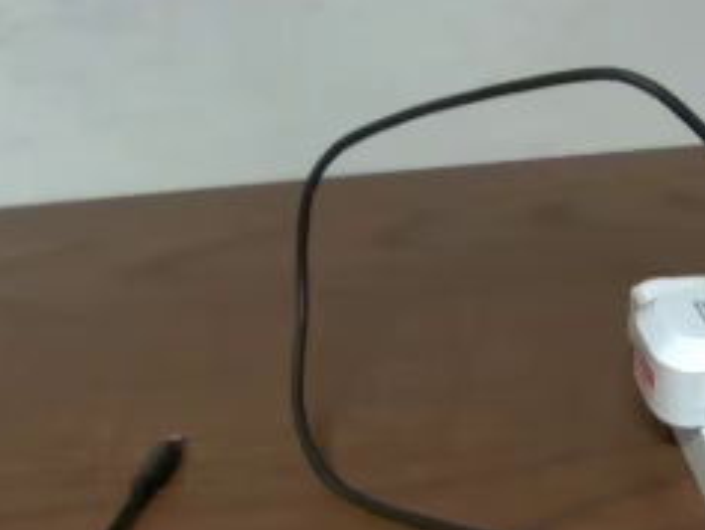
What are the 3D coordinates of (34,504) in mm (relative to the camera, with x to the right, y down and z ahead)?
(-124, 94, 381)

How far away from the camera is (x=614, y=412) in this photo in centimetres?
38.3

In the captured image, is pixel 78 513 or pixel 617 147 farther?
pixel 617 147

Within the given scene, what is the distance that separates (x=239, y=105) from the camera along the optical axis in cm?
60.2

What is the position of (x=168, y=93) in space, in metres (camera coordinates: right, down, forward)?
(-0.110, -0.103, 0.599)

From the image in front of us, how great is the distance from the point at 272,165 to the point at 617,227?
222mm

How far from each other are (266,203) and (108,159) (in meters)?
0.106

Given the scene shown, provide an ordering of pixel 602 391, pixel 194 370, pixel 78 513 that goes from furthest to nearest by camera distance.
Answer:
1. pixel 194 370
2. pixel 602 391
3. pixel 78 513

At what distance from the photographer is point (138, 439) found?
1.344 feet

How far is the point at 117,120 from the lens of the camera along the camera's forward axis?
1.994ft

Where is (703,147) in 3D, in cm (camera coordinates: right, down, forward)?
(22.1, -7.4, 59.8)

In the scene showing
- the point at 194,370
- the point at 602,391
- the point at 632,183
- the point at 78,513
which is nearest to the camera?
the point at 78,513

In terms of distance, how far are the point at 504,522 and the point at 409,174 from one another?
0.313m

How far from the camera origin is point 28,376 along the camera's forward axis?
463 mm

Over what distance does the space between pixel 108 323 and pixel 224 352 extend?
0.074 metres

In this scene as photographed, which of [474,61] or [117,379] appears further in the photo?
[474,61]

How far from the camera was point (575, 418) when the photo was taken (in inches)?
15.07

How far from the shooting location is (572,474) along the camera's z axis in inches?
13.90

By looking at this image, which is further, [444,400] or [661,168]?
[661,168]

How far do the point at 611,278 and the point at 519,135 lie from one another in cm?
16.3

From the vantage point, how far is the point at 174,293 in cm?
51.6

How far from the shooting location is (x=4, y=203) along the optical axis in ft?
2.089

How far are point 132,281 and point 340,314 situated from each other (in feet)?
0.416
